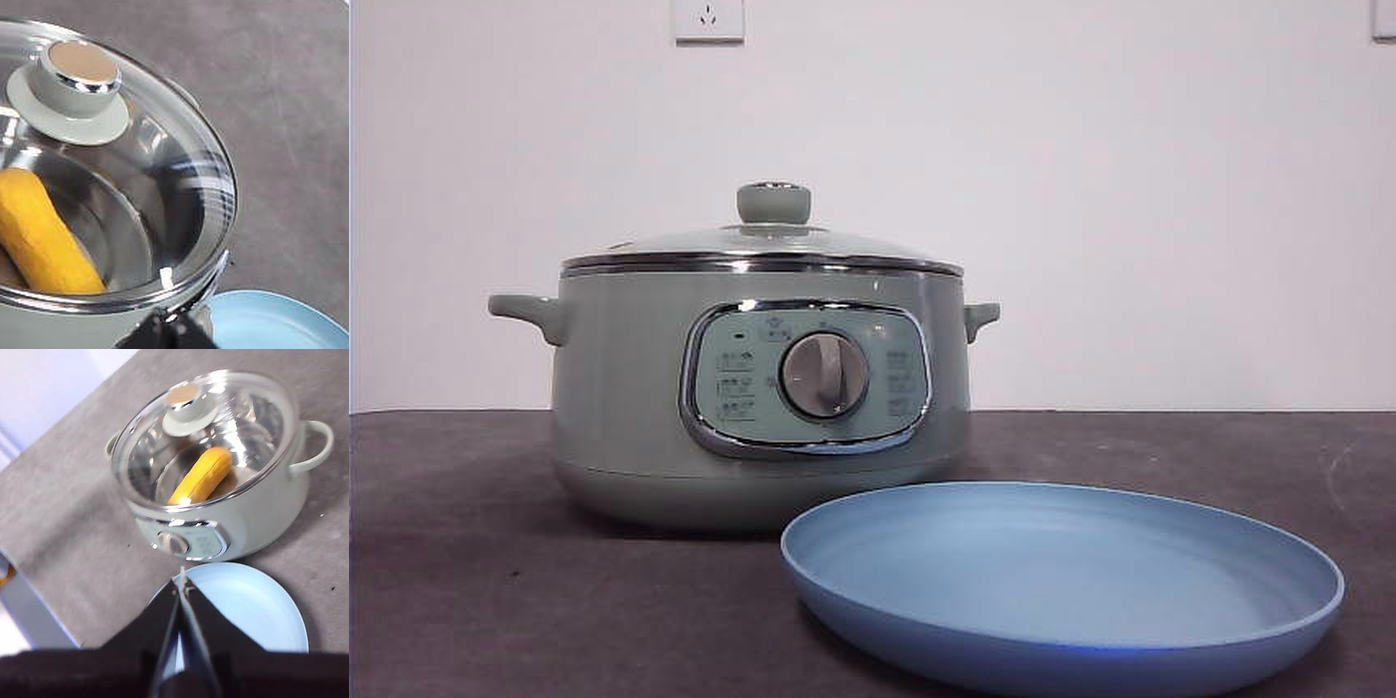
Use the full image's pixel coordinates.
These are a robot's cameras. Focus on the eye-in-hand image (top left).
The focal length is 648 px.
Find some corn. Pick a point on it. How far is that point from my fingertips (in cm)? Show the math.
Where the fingertips would meet: at (168, 329), depth: about 13.3 cm
Corn: at (40, 232), depth: about 40.9 cm
Ahead = object depth - fingertip depth = 40.9 - 13.3 = 27.6 cm
Right of the fingertips: about -8.0 cm
Down from the fingertips: about -0.5 cm
Straight-line distance = sqrt(ahead^2 + right^2 + down^2) = sqrt(27.6^2 + (-8.0)^2 + (-0.5)^2) = 28.7 cm
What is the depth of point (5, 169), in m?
0.439
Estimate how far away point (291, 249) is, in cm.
61.3
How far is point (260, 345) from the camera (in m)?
0.504
